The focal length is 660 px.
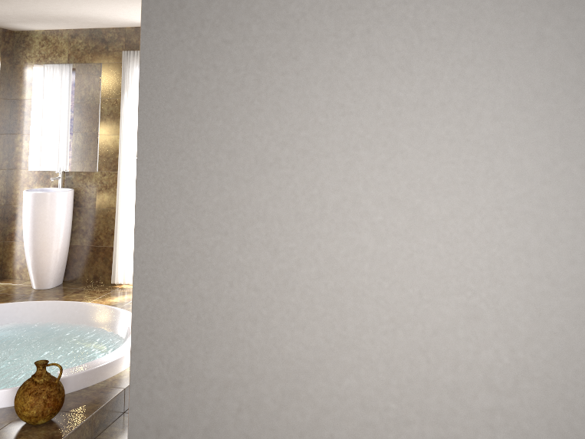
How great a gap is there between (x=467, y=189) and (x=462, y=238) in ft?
0.50

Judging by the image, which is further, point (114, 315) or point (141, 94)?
point (114, 315)

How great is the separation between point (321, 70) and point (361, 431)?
3.72 ft

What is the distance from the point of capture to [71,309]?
17.4 ft

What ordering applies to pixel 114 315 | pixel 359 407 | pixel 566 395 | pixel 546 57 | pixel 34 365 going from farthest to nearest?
pixel 114 315, pixel 34 365, pixel 359 407, pixel 566 395, pixel 546 57

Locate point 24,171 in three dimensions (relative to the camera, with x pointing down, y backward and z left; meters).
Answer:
(-0.48, -6.83, 2.71)

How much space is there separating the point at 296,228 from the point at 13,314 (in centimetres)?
369

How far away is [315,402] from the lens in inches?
91.8

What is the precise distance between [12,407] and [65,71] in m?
3.84

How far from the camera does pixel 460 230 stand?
2148mm

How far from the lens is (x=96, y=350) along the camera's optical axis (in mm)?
4688

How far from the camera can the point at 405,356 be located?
2.24m

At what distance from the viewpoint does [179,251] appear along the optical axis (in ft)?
7.80

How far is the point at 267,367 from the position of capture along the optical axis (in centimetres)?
236

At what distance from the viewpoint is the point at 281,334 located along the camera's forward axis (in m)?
2.33

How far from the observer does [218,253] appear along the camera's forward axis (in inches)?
92.3

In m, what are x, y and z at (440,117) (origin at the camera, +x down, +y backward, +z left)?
(-0.32, -2.11, -0.47)

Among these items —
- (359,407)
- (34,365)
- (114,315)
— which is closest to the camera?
(359,407)

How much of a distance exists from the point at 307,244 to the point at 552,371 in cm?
81

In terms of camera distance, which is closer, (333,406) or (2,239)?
(333,406)

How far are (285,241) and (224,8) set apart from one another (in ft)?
2.69

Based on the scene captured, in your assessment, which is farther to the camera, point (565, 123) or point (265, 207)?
point (265, 207)

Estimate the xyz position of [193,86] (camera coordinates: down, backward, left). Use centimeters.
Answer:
(-45, -229, 35)
